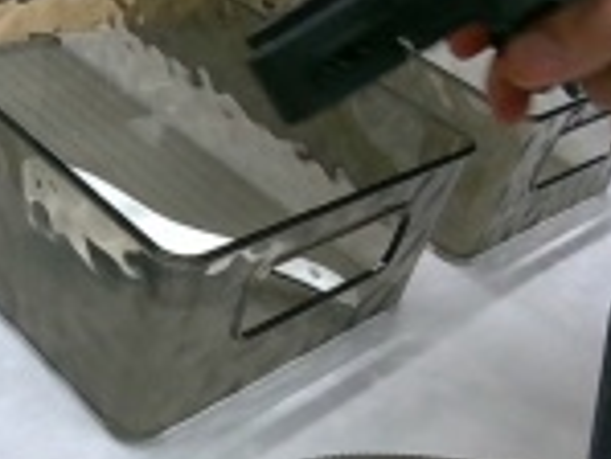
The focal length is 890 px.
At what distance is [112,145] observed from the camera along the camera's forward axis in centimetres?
41.1

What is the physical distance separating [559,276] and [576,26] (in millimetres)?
197

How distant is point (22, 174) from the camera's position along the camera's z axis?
26.4 cm

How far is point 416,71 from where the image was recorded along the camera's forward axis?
397 mm

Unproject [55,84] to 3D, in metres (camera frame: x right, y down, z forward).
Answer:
(-0.127, -0.074, 0.445)

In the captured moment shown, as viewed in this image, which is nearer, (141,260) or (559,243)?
(141,260)

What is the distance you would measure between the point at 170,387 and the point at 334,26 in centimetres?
11.5

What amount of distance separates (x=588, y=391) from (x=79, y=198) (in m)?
0.222

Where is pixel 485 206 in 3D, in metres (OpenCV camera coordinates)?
(0.076, -0.009, 0.400)

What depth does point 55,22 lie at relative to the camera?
0.478 metres

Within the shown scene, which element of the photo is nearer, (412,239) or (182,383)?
(182,383)

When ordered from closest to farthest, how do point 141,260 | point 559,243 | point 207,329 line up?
point 141,260
point 207,329
point 559,243

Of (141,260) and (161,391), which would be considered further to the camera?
(161,391)

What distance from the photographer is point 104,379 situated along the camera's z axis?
26.8cm

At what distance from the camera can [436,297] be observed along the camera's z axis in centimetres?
38.7

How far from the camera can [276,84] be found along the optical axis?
0.256 meters

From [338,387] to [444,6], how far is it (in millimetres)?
146

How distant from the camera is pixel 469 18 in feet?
0.780

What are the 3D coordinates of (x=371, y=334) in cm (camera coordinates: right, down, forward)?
(2.5, 4.2, 35.5)

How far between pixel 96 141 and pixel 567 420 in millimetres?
235

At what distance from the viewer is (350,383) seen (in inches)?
12.93

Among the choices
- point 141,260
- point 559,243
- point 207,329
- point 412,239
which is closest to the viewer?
point 141,260

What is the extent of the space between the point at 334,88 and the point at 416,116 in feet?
0.327
